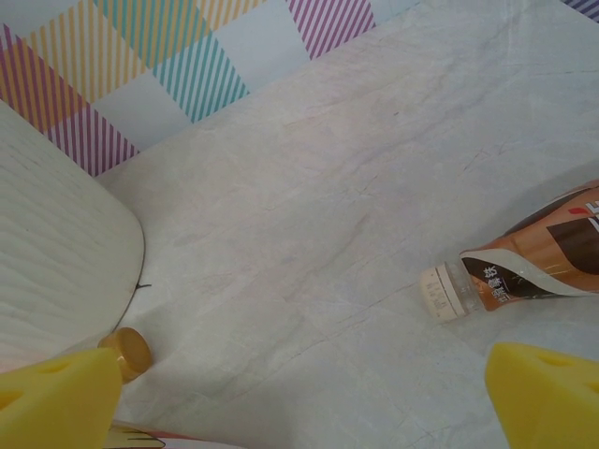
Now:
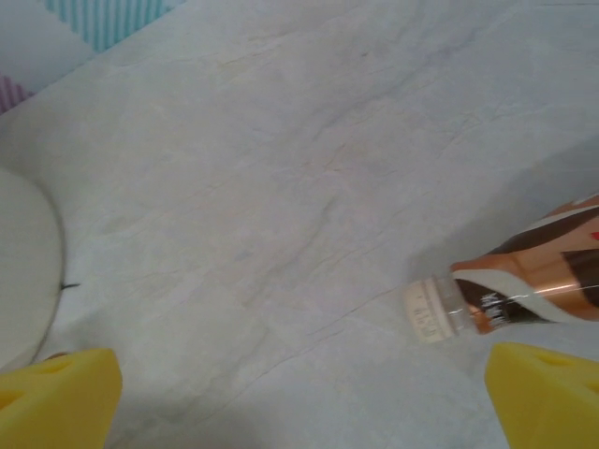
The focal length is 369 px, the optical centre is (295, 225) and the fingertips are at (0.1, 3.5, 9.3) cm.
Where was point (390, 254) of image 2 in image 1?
[412, 256]
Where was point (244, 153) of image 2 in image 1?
[296, 185]
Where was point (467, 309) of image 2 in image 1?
[473, 283]
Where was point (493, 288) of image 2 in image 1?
[495, 263]
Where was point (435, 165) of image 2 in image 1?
[451, 187]
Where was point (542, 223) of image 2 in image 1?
[535, 214]
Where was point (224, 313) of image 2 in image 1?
[267, 306]
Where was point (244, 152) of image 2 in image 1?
[296, 184]
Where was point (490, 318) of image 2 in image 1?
[493, 288]
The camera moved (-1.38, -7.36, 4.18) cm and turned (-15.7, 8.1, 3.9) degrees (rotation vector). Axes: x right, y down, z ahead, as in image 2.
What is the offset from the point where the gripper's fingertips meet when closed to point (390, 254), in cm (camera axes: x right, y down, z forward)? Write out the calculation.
In image 1: (412, 256)
Lens distortion: small
With the camera's turn undone = (412, 256) rotated by (15.7, -8.1, -3.9) degrees = (356, 148)
Shift in y = 148 - 254 = -106 px
Pixels from centre = 148 - 225 = -77 px
Depth = (focal length * move down - pixels from centre * move ahead) / shift = (369 * (-7.36) - (-77) * 4.18) / (-106) = (-2715.84 - (-321.86)) / (-106) = -2393.98 / (-106) = 22.6 cm
Right of the camera = (x - centre x) * depth / focal length = (390 - 295) * 22.6 / 369 = 5.8 cm
Down from the camera = (y - centre y) * depth / focal length = (254 - 225) * 22.6 / 369 = 1.8 cm
From the fingertips = (right, down, depth) - fingertips = (5.8, 1.8, 22.6) - (0.1, 3.5, 9.3) = (5.7, -1.7, 13.3) cm
Between the fingers? no
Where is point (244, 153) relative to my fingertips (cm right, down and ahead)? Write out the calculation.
In image 1: (296, 185)
Lens distortion: small
With the camera's turn undone = (296, 185) rotated by (15.7, -8.1, -3.9) degrees = (235, 78)
Shift in y = 78 - 153 = -75 px
Pixels from centre = 78 - 225 = -147 px
Depth = (focal length * move down - pixels from centre * move ahead) / shift = (369 * (-7.36) - (-147) * 4.18) / (-75) = (-2715.84 - (-614.46)) / (-75) = -2101.38 / (-75) = 28.0 cm
Right of the camera = (x - centre x) * depth / focal length = (244 - 295) * 28.0 / 369 = -3.9 cm
Down from the camera = (y - centre y) * depth / focal length = (153 - 225) * 28.0 / 369 = -5.5 cm
From the fingertips = (right, down, depth) - fingertips = (-3.9, -5.5, 28.0) - (0.1, 3.5, 9.3) = (-4.0, -9.0, 18.7) cm
Between the fingers? no
